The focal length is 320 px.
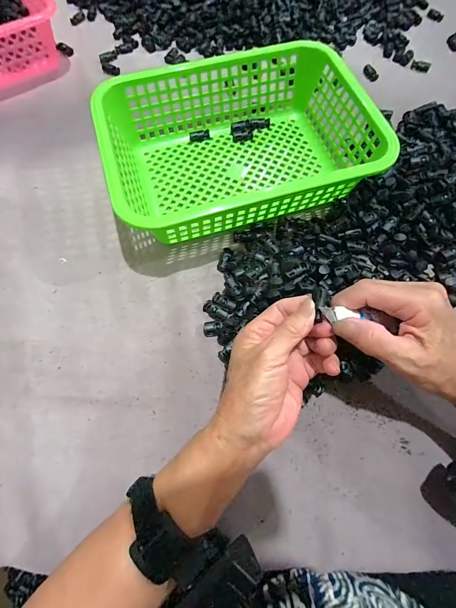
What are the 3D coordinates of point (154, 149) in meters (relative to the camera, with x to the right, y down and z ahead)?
(-0.100, -0.209, 0.427)

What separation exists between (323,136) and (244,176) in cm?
12.2

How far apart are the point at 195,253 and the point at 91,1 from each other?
1.798 feet

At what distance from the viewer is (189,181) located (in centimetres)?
40.5

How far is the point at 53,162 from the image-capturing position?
41.9cm

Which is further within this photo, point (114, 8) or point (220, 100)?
point (114, 8)

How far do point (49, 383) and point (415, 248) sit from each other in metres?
0.408

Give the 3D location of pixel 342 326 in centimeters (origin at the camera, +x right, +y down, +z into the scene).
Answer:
(8.5, 1.7, 23.5)

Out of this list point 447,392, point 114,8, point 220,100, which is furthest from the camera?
point 114,8

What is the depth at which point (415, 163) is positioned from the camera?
380mm

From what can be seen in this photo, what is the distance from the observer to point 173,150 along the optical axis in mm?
426

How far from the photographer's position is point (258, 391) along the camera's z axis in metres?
0.221

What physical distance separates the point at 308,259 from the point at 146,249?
185 millimetres

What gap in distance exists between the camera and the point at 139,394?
1.012 ft

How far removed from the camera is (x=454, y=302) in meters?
0.340

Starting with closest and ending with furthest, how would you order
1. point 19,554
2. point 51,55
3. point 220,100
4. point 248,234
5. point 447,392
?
point 447,392
point 19,554
point 248,234
point 220,100
point 51,55

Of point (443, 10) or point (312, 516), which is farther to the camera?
point (443, 10)

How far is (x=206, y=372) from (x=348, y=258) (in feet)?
0.651

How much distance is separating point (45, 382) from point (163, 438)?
0.422 ft

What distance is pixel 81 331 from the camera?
0.335 m

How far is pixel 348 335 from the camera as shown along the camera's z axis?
0.765 feet

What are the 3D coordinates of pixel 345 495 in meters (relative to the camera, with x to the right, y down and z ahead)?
(0.102, 0.167, 0.276)

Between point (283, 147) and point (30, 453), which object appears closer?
point (30, 453)
